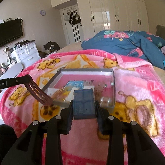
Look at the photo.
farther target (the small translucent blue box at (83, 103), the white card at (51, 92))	the white card
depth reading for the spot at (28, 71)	564 millimeters
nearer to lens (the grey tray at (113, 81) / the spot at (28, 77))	the spot at (28, 77)
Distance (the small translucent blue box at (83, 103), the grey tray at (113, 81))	245 millimeters
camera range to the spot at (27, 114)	252 millimeters
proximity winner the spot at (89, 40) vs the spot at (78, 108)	the spot at (78, 108)
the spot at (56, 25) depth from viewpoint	2311 millimeters
